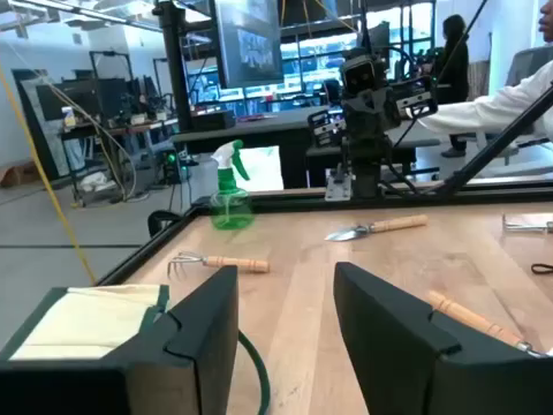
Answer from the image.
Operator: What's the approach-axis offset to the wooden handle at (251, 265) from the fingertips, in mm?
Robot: 376 mm
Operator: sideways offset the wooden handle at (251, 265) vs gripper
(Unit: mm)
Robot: left 7 mm
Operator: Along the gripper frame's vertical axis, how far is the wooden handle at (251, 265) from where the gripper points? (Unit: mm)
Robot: down 198 mm
